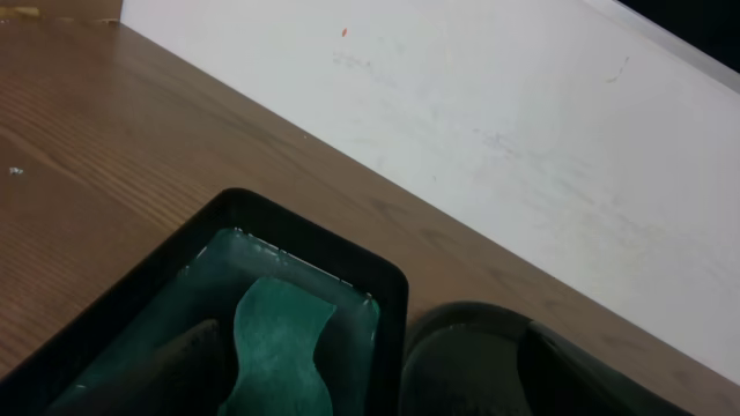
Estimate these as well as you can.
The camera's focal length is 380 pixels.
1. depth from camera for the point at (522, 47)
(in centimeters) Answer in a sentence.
As far as I can tell, the point at (522, 47) is 49.3 cm from the camera.
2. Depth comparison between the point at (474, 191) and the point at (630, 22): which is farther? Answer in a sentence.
As for the point at (474, 191) and the point at (630, 22), the farther away is the point at (474, 191).
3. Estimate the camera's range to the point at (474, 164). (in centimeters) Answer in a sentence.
In camera coordinates, the point at (474, 164) has a depth of 57.4 cm.
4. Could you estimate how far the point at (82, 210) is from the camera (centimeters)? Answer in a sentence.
The point at (82, 210) is at a depth of 29.3 cm.
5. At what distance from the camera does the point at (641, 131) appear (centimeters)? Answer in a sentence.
The distance between the lens and the point at (641, 131) is 50.6 cm.
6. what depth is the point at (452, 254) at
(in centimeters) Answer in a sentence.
The distance from the camera to the point at (452, 254) is 52.5 cm.
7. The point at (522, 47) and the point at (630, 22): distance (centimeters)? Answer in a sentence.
A string stretched from the point at (522, 47) to the point at (630, 22) would measure 12.7 cm.
